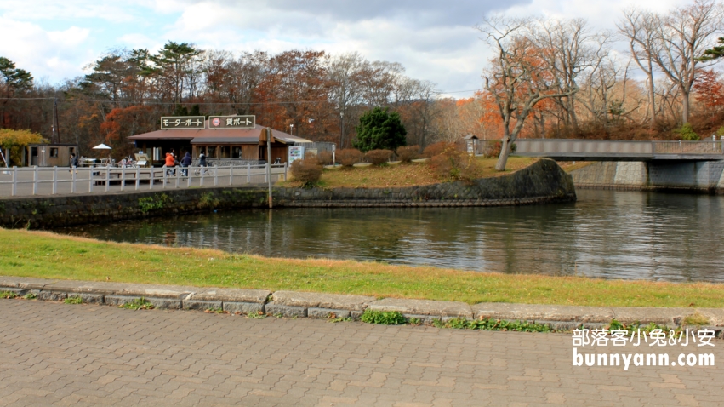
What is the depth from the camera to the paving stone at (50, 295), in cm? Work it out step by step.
Edges: (36, 294), (67, 296)
True span parallel to the image plane ≈ 36.7 cm
Span in pixels = √((67 - 36)² + (296 - 294)²) = 31 px
Focal length ≈ 580 px
Distance = focal length × true span / span in pixels = 580 × 36.7 / 31 = 686.6 cm
